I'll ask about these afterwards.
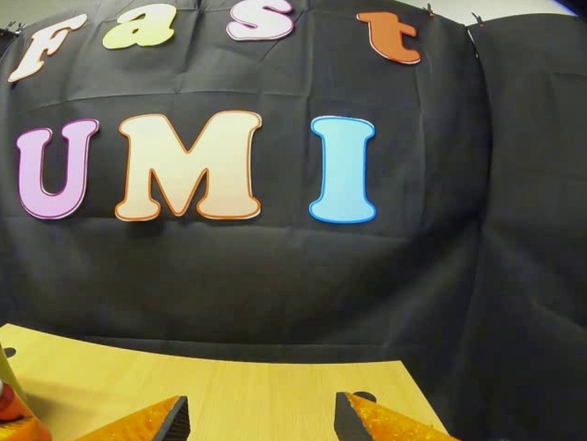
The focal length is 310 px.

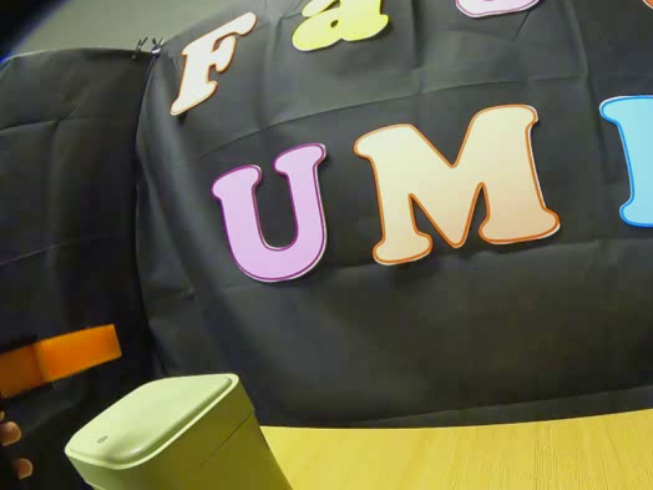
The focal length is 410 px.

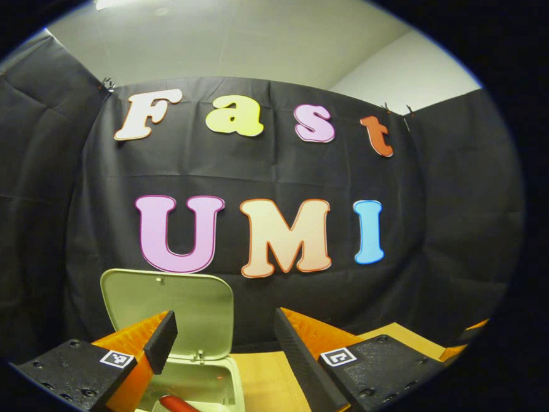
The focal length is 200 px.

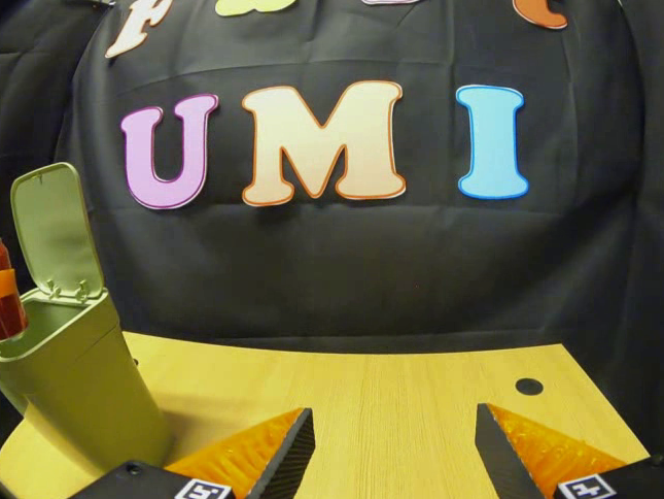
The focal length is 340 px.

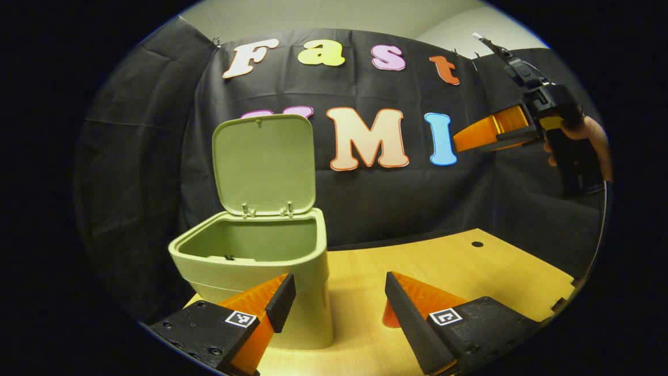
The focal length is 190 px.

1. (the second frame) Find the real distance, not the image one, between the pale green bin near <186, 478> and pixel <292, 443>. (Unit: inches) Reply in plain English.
distance from the pale green bin near <186, 478> to pixel <292, 443> is roughly 22.0 inches
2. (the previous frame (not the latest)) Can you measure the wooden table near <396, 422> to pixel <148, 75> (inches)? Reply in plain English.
The actual distance between the wooden table near <396, 422> and pixel <148, 75> is close to 39.6 inches.
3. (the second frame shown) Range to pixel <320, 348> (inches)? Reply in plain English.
Pixel <320, 348> lies at roughly 34.0 inches from the camera.
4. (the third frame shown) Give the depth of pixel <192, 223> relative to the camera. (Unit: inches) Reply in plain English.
The depth of pixel <192, 223> is 22.3 inches.
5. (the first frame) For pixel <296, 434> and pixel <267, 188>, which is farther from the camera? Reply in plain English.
Looking at pixel <296, 434> and pixel <267, 188>, the one further back is pixel <267, 188>.
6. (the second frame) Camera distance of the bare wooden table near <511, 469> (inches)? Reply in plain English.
The estimated depth of the bare wooden table near <511, 469> from the camera is 19.0 inches.
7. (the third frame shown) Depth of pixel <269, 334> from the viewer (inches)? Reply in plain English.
Relative to the camera, pixel <269, 334> sits at a depth of 23.7 inches.
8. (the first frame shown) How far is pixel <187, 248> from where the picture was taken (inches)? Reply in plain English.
The camera sees pixel <187, 248> at a depth of 26.4 inches.
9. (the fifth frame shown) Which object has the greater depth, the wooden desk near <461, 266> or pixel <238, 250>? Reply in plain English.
Between the wooden desk near <461, 266> and pixel <238, 250>, the greater distance from the camera belongs to the wooden desk near <461, 266>.
